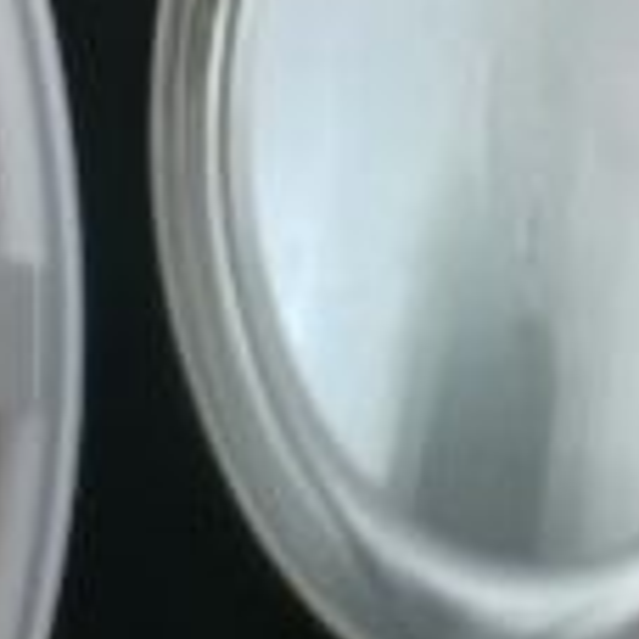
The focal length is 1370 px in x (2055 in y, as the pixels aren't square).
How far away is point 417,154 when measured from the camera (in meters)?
0.30

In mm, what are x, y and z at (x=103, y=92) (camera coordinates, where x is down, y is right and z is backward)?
(-34, -48, -309)

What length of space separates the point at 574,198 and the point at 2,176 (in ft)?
0.40

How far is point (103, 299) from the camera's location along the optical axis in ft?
1.01

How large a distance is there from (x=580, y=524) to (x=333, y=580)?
0.178 feet

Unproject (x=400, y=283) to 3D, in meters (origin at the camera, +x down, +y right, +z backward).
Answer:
(-0.005, 0.018, -0.301)

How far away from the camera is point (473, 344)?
0.982 feet

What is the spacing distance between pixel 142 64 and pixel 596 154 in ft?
0.33

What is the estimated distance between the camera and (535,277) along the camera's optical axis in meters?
0.30

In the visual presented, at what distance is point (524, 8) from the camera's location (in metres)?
0.30

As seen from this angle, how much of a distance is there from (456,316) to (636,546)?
5.1 cm

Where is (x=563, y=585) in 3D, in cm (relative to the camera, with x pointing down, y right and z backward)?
(3.9, 5.3, -29.6)

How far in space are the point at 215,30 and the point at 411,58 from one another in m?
0.04

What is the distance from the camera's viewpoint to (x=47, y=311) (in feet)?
0.94

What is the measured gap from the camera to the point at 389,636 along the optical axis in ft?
0.97

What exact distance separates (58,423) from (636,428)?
12.4cm

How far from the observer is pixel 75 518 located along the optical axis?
1.003 ft

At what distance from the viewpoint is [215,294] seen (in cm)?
30.0
